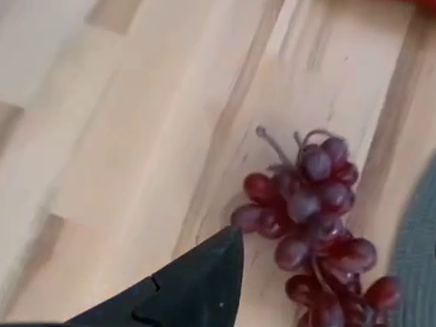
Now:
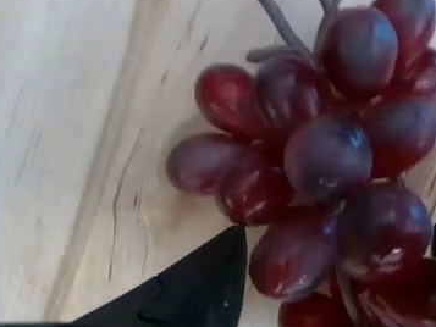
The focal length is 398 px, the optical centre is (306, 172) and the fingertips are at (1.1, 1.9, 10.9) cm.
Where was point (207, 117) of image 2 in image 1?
[248, 196]
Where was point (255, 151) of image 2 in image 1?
[273, 209]
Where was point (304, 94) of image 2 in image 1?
[294, 183]
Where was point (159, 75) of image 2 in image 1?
[222, 172]
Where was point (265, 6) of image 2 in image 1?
[274, 147]
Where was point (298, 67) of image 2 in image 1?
[290, 173]
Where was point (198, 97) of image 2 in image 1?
[244, 187]
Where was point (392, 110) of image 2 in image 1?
[330, 188]
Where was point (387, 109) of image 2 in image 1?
[328, 188]
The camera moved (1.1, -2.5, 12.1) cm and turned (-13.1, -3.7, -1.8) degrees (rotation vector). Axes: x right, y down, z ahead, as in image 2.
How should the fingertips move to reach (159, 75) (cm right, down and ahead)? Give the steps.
Same point in image 1: (222, 172)
Lens distortion: small
Without the rotation = (222, 172) rotated by (13.1, 3.7, 1.8) degrees = (248, 78)
Shift in x = 248 - 159 = 89 px
Pixels from centre = 248 - 306 = -58 px
Depth = (focal length * move right - pixels from centre * move ahead) / shift = (398 * 1.1 - (-58) * 12.1) / 89 = (437.8 - (-701.8)) / 89 = 1139.6 / 89 = 12.8 cm
Right of the camera = (x - centre x) * depth / focal length = (159 - 306) * 12.8 / 398 = -4.7 cm
Down from the camera = (y - centre y) * depth / focal length = (75 - 172) * 12.8 / 398 = -3.1 cm
Offset = (right, down, depth) - fingertips = (-4.7, -3.1, 12.8) - (1.1, 1.9, 10.9) = (-5.8, -5.0, 1.9) cm
Between the fingers? no
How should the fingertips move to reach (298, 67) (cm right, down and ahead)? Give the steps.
Same point in image 1: (290, 173)
Lens distortion: small, but there's too little parallax to triangulate reliably
Estimated depth: about 9.8 cm
Right of the camera = (x - centre x) * depth / focal length = (298 - 306) * 9.8 / 398 = -0.2 cm
Down from the camera = (y - centre y) * depth / focal length = (67 - 172) * 9.8 / 398 = -2.6 cm
Offset = (right, down, depth) - fingertips = (-0.2, -2.6, 9.8) - (1.1, 1.9, 10.9) = (-1.3, -4.5, -1.1) cm
Between the fingers? no
